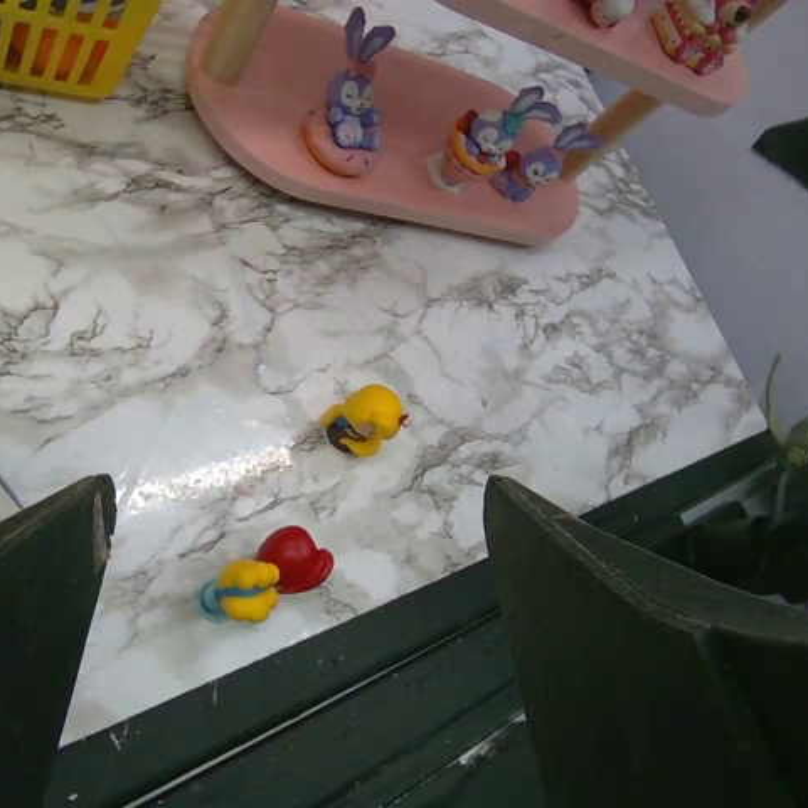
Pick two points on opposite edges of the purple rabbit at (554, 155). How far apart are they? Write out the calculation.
Actual span ~ 8.5 cm
Edge pixels: (500, 194), (588, 133)
Span in the image = sqrt((588 - 500)**2 + (194 - 133)**2) = 107 px
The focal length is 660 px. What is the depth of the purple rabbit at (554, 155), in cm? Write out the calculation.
Distance = focal length * actual span / span in the image = 660 * 8.5 / 107 = 52.4 cm
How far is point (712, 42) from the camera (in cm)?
43.5
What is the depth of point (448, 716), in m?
0.40
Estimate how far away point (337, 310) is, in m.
0.48
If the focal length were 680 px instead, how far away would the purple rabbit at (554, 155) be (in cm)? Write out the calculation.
Distance = focal length * actual span / span in the image = 680 * 8.5 / 107 = 54.0 cm
